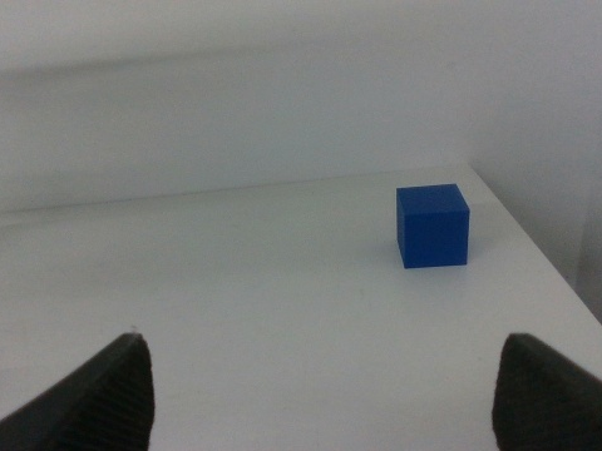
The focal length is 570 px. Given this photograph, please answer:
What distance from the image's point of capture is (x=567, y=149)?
2.132 ft

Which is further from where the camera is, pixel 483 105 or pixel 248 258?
pixel 483 105

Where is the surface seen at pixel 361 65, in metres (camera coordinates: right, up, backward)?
(0.063, 0.166, -0.590)

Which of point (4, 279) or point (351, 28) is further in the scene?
point (351, 28)

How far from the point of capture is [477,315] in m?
0.409

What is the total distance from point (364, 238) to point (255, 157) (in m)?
0.178

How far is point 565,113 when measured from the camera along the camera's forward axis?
0.629 m

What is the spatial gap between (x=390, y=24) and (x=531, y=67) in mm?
157

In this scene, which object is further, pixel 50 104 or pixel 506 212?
pixel 50 104

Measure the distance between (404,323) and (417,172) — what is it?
27.7cm

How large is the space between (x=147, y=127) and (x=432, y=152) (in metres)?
0.315

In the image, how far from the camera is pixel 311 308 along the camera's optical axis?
0.432 metres

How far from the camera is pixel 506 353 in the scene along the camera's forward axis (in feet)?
0.374

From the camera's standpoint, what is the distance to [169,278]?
0.488 metres

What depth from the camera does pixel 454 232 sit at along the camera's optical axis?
45.0cm

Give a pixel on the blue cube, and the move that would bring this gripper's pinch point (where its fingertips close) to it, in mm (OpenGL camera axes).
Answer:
[433, 226], offset (99, 32, -327)

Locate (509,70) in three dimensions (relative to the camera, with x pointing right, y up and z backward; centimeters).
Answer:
(21.8, 16.2, -60.3)

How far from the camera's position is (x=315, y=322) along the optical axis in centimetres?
41.7
